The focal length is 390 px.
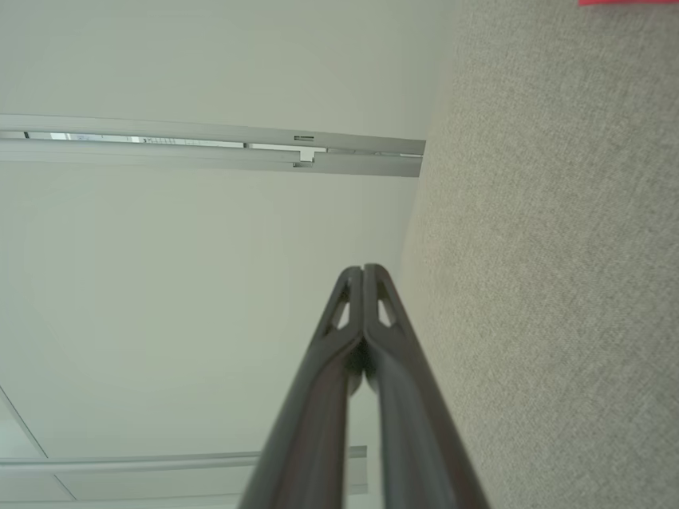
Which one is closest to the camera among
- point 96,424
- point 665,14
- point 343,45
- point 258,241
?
point 665,14

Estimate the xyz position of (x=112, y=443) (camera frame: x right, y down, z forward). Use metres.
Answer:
(-0.603, 0.505, 1.071)

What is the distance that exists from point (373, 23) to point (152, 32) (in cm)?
31.9

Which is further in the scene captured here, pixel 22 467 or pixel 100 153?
pixel 22 467

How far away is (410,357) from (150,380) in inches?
40.21

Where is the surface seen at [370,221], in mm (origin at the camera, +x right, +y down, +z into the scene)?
(64, -65, 777)

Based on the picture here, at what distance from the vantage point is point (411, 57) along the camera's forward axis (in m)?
0.606

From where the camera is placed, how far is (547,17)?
0.194 m

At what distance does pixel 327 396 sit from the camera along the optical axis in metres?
0.069

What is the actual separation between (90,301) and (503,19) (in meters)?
0.867

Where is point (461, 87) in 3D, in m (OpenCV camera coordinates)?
(0.097, -0.131, 0.304)

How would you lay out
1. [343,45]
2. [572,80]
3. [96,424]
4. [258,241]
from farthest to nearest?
1. [96,424]
2. [258,241]
3. [343,45]
4. [572,80]

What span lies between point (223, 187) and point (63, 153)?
253mm

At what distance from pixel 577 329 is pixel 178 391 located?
98.5 centimetres

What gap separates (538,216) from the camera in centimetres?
19.9

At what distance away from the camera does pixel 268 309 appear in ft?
2.830

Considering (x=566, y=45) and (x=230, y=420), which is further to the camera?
(x=230, y=420)

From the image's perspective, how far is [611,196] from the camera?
0.154m

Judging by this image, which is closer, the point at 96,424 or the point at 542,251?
the point at 542,251

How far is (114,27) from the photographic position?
1.815ft

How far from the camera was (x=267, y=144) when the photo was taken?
25.98 inches

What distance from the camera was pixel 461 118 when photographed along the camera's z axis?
29.9cm

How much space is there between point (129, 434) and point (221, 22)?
1.018 metres
